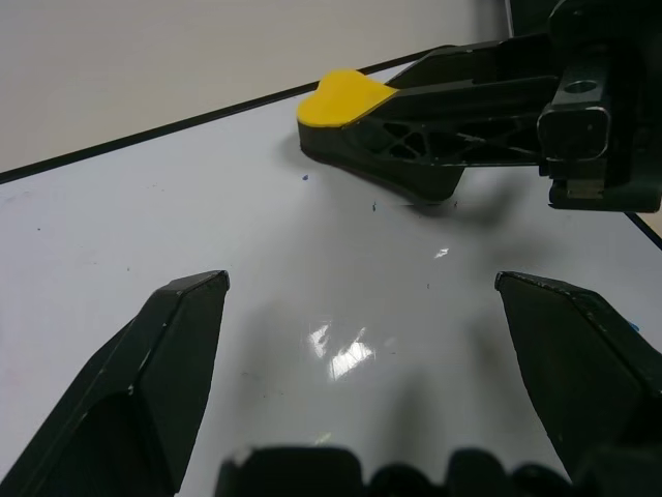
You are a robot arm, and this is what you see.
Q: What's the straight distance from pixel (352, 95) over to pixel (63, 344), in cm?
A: Approximately 13.0 cm.
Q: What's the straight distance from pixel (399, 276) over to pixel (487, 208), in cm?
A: Approximately 5.5 cm.
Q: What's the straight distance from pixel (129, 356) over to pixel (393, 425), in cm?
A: Approximately 8.9 cm.
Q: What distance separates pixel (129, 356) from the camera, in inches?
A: I'd say 2.5 in.
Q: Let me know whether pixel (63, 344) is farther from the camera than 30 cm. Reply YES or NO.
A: NO
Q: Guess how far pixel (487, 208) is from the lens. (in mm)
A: About 175 mm from the camera.
